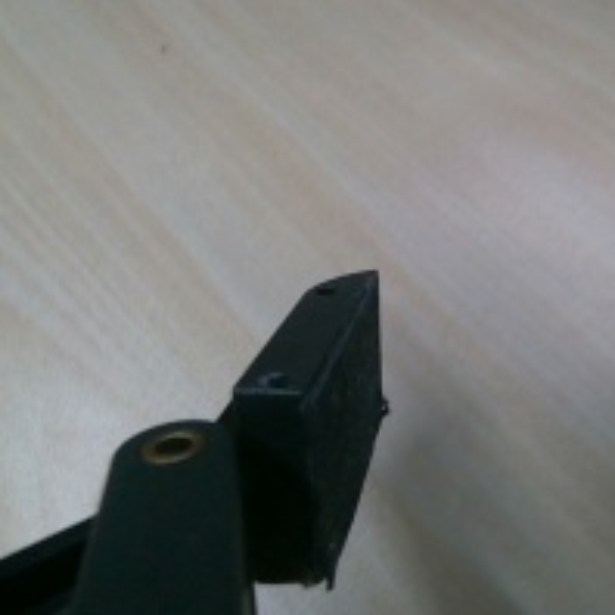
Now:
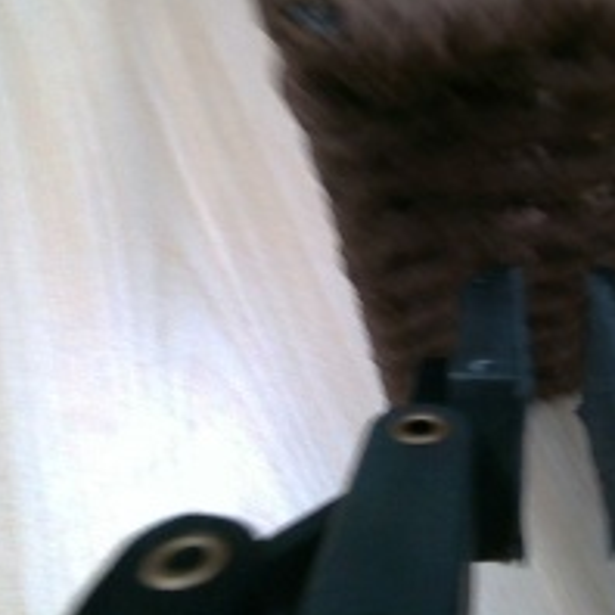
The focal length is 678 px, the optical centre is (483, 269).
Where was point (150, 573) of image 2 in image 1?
on the gripper
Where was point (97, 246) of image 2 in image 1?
out of view
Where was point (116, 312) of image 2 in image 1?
out of view
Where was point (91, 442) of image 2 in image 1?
out of view
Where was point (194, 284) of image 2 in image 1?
out of view
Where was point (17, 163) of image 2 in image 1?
out of view
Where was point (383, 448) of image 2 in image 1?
on the gripper
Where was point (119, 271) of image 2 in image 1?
out of view
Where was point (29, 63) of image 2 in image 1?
out of view
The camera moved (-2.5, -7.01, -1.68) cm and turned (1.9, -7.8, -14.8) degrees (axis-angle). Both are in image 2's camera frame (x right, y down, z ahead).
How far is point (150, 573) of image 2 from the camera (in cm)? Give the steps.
Same point in image 1: it moves with the camera, so can't triangulate
Depth by eye: about 5.5 cm
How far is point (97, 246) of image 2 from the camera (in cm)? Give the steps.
Same point in image 1: out of view, so can't triangulate
Depth by eye: about 19.7 cm
